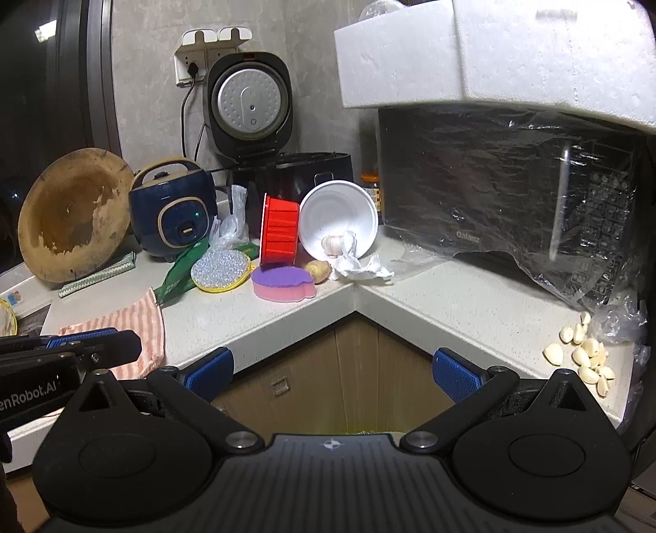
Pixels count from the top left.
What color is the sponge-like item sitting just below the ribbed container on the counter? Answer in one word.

Purple

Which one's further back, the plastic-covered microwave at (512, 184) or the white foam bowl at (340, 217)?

The white foam bowl

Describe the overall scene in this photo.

A cluttered kitchen corner has a light countertop holding small appliances, sponges, a bowl and scattered food pieces. A large dark appliance covered in clear plastic stands on the right, with wooden cabinets below the counter. Black gripper jaws fill the bottom of the view.

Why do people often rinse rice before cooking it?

Rinsing washes away loose surface starch, so the cooked grains are less sticky.

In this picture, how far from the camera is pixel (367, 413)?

Roughly 62.1 centimetres

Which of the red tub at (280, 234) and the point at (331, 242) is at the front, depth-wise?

The red tub

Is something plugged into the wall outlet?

Yes, a black plug is in the wall outlet.

